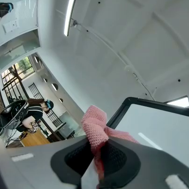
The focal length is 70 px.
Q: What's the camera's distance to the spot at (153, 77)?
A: Roughly 1537 millimeters.
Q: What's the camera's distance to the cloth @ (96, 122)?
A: Roughly 107 millimeters.
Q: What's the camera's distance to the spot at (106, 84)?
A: Roughly 2908 millimeters.
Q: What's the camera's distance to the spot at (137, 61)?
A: Roughly 1653 millimeters.
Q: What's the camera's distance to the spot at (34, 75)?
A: Roughly 6604 millimeters.
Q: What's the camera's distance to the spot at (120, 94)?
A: Roughly 2665 millimeters.
